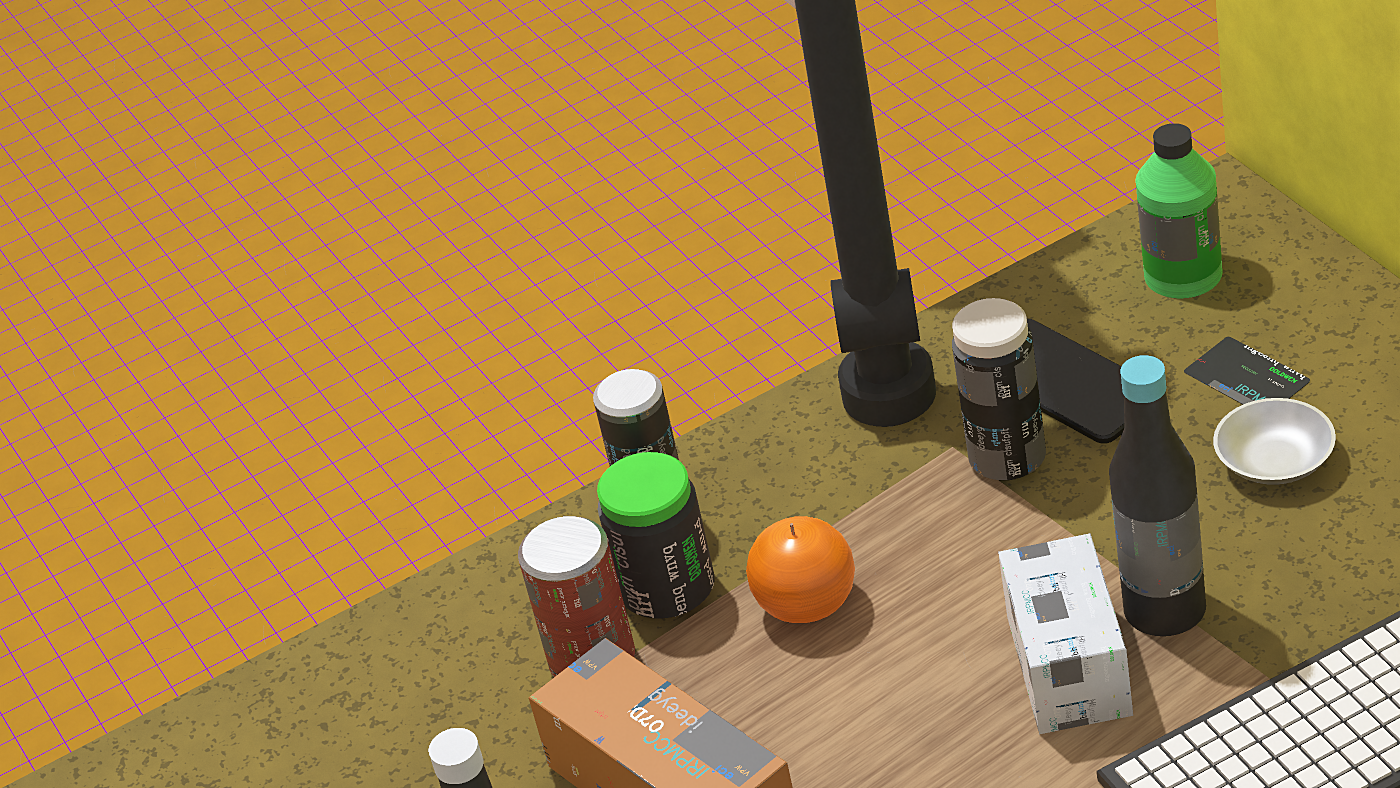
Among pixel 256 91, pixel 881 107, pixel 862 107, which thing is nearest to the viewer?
pixel 862 107

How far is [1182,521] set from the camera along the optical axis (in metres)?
2.19

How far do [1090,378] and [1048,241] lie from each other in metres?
1.60

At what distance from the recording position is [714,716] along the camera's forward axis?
2165mm

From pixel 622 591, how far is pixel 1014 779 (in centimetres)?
34.8

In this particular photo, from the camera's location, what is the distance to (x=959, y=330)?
2326mm

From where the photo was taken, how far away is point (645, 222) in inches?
166.25

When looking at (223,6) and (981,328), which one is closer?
(981,328)

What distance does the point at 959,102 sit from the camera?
4.31m

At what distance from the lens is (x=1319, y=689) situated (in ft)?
7.12

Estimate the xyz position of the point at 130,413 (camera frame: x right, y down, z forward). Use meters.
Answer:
(-0.748, 0.026, 4.097)

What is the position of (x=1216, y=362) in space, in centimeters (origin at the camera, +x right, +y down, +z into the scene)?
(40.8, -2.5, 246.6)

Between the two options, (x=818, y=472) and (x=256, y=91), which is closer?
(x=818, y=472)

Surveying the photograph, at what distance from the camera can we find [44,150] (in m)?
4.59

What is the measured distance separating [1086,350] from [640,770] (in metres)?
0.58

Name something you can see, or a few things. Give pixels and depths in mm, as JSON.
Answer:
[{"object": "card", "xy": [1245, 373], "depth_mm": 2451}, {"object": "box", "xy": [1066, 634], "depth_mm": 2176}]

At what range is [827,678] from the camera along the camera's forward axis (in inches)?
89.68

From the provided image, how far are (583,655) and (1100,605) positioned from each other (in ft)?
1.21
